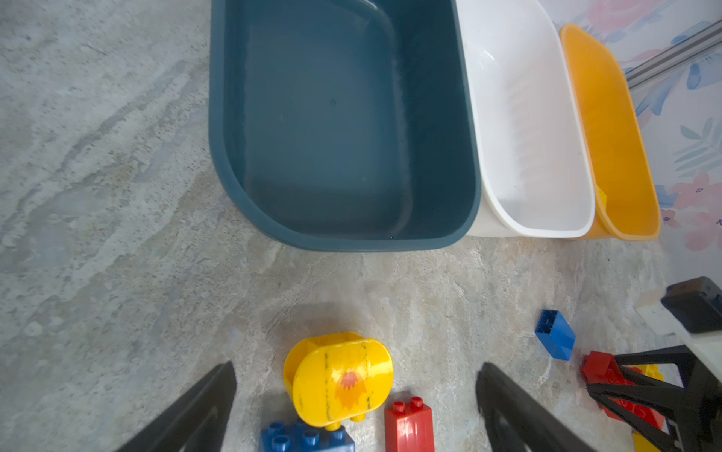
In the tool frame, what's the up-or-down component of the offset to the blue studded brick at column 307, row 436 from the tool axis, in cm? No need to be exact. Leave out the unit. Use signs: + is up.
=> -7
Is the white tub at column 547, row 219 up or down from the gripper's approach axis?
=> down
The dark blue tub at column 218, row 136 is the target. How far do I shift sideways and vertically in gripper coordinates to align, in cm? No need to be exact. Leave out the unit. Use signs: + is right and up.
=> -6, +7
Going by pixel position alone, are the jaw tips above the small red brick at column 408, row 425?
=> yes
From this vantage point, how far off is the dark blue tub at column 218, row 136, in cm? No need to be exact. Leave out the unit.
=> 11
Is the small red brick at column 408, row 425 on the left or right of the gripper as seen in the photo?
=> right
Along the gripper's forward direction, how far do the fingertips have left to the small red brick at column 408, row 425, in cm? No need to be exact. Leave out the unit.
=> 4
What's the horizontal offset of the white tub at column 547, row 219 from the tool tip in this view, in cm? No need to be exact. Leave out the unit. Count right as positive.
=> +21
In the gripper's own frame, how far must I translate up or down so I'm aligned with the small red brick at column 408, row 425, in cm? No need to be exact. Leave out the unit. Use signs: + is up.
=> -10
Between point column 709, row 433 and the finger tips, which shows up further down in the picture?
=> point column 709, row 433
